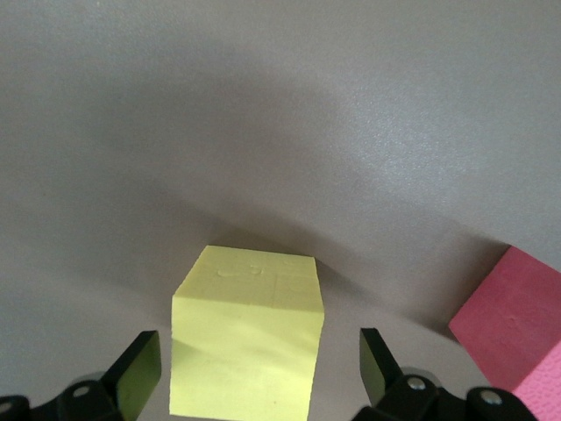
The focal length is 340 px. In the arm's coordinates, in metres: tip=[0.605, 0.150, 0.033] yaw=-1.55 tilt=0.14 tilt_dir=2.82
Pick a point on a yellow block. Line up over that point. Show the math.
Yellow block: at (248, 307)
Spot straight below the gripper: (260, 335)
Offset right in the picture ≈ -0.001 m
Offset up in the picture ≈ 0.027 m
Picture right, in the arm's axes = (cos(yaw), sin(yaw)) = (cos(-1.55), sin(-1.55)) = (0.021, -1.000)
Picture up, in the arm's axes = (-sin(yaw), cos(yaw)) = (1.000, 0.021)
Move = offset right × picture right + offset up × picture up = -0.001 × (0.021, -1.000) + 0.027 × (1.000, 0.021) = (0.027, 0.002) m
New position = tip + move = (0.605, 0.150) + (0.027, 0.002) = (0.632, 0.152) m
Distance to move = √(0.027² + 0.002²) = 0.027 m
Lined up to begin with (within 0.02 m)? 0.027 ≥ 0.02, so no
